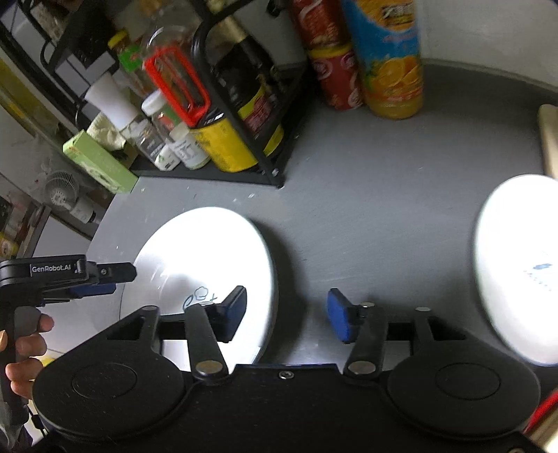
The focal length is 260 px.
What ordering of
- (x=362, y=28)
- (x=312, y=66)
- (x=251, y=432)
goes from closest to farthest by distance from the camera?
(x=251, y=432) → (x=362, y=28) → (x=312, y=66)

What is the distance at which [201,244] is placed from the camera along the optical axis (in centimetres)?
30.1

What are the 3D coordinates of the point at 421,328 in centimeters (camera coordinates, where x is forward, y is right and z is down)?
(7.1, 4.4, 3.3)

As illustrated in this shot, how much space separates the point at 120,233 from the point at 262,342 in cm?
39.8

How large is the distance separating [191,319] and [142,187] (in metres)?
0.480

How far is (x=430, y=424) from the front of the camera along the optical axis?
0.033 m

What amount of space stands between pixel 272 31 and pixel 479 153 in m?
0.335

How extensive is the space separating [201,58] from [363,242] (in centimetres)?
22.7

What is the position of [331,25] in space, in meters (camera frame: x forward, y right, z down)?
(0.239, 0.055, -0.246)

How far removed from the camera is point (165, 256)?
305mm

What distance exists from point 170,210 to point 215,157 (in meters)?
0.142

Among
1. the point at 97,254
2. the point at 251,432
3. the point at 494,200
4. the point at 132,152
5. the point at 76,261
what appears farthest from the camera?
the point at 132,152

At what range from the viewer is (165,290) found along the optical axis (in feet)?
0.968

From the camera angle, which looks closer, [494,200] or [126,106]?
[494,200]

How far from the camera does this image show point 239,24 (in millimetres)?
251

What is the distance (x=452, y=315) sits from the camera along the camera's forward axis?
0.602ft

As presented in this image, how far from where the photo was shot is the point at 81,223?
1132mm

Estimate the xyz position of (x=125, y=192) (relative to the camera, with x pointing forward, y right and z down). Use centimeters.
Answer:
(48.1, -34.9, -7.8)

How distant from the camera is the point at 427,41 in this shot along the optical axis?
248 mm

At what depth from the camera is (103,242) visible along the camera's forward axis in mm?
444

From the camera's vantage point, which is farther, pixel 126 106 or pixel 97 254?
pixel 97 254

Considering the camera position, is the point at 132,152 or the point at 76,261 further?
the point at 132,152

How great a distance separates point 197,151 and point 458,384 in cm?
39.8
